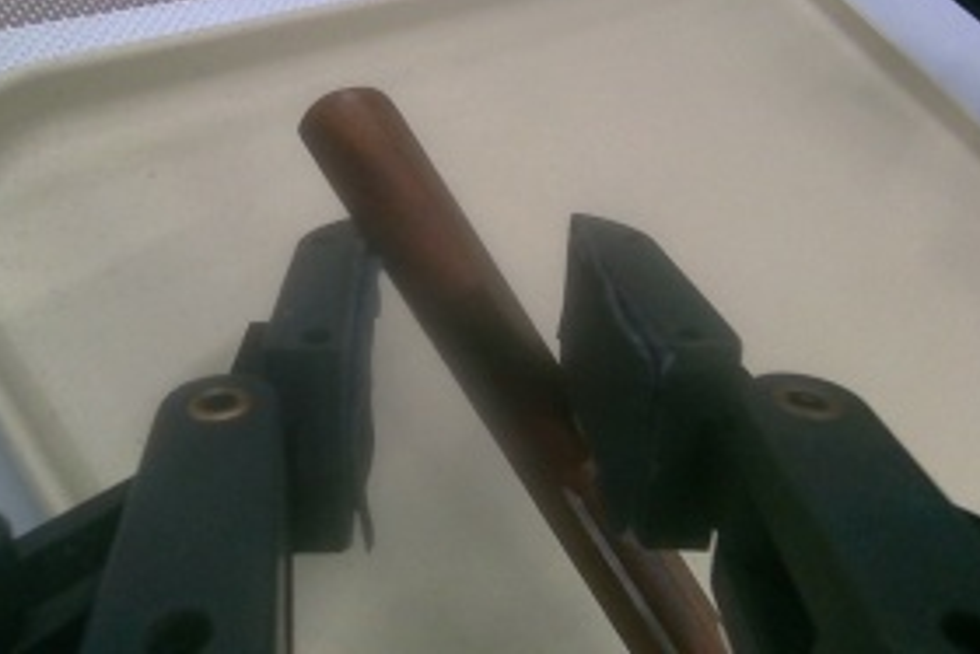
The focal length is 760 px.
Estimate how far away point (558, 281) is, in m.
0.172
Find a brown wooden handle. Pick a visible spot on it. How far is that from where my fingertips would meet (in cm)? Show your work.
Where the fingertips would meet: at (460, 285), depth ~ 11.4 cm
Brown wooden handle: at (425, 236), depth ~ 8.9 cm
Ahead = object depth - fingertip depth = 8.9 - 11.4 = -2.5 cm
Right of the fingertips ~ -0.6 cm
Down from the fingertips ~ -0.7 cm
Straight-line distance = sqrt(ahead**2 + right**2 + down**2) = sqrt((-2.5)**2 + (-0.6)**2 + (-0.7)**2) = 2.7 cm
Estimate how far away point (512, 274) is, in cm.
16.6
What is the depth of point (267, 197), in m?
0.149
